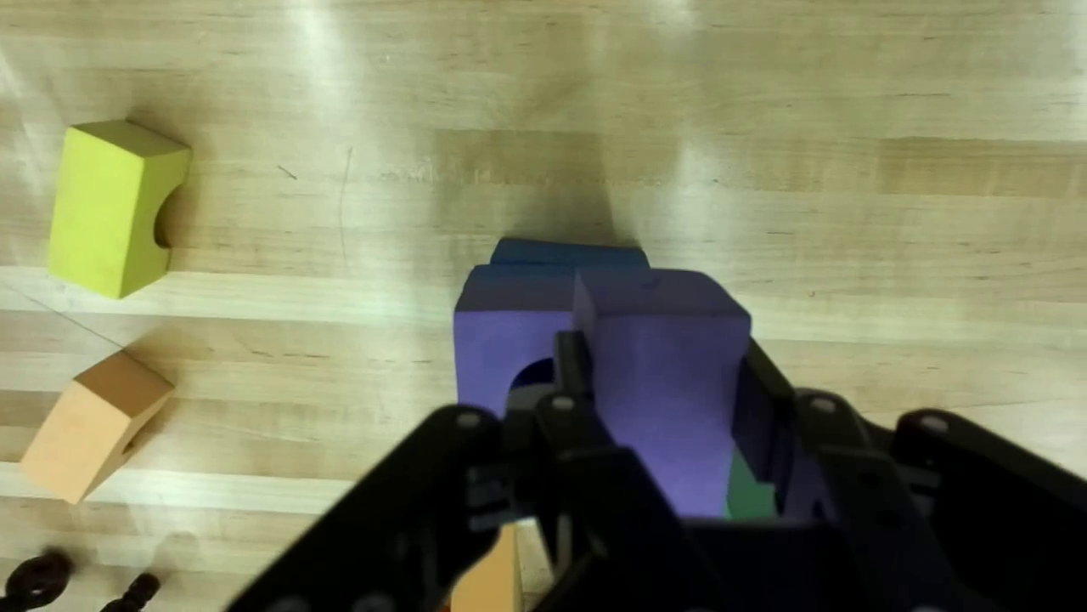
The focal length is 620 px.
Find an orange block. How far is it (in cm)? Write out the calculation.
Location: (115, 396)
Endpoints: (52, 490), (136, 362)
Apparent size = √((136 - 52)² + (490 - 362)²) = 153 px
Actual size ≈ 8.4 cm
Distance = focal length × actual size / apparent size = 620 × 8.4 / 153 = 34.0 cm
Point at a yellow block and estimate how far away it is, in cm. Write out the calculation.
Location: (122, 162)
Endpoints: (96, 291), (133, 124)
Apparent size = √((133 - 96)² + (291 - 124)²) = 171 px
Actual size ≈ 8.2 cm
Distance = focal length × actual size / apparent size = 620 × 8.2 / 171 = 29.7 cm
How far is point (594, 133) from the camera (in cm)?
29.8
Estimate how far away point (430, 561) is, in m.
0.10
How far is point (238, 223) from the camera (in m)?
0.33
